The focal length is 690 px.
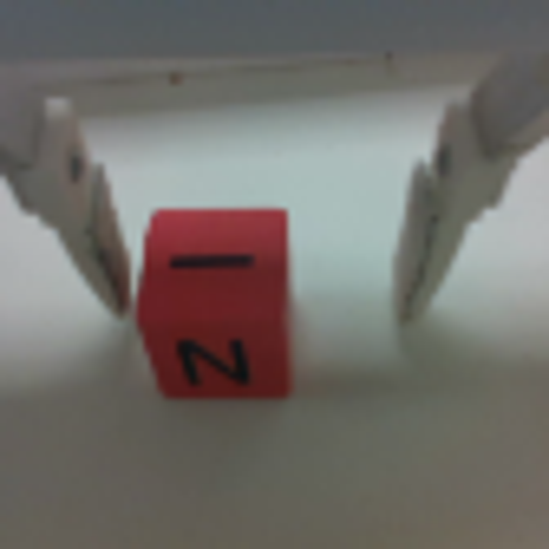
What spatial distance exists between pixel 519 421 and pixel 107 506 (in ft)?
0.33

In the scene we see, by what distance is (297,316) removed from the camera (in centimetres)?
19.2

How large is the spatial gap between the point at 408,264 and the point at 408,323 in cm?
1.9

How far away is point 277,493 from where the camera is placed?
163mm

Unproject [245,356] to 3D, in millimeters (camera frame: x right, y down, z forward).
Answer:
(-8, 19, 162)

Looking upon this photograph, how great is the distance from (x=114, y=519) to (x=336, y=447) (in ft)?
0.18

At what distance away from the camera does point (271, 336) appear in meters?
0.16

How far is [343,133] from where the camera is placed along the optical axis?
235 millimetres

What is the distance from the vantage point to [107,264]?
0.582 ft

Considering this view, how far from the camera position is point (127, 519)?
161 mm

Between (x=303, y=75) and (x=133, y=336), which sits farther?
(x=303, y=75)

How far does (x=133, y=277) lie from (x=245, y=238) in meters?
0.06

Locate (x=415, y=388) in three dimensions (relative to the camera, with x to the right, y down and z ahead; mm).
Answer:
(34, 29, 177)

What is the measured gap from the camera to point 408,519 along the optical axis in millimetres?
158

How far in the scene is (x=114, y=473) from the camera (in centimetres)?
16.8

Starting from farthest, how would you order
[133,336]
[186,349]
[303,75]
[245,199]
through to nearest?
[303,75] > [245,199] > [133,336] > [186,349]

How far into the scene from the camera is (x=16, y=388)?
18.4 centimetres

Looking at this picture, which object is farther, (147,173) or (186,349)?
(147,173)

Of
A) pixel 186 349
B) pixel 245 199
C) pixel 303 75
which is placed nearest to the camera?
pixel 186 349

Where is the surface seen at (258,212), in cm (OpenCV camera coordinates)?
(-0.6, -1.5, 16.6)

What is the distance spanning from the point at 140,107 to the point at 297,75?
5.9 cm

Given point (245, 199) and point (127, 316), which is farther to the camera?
point (245, 199)
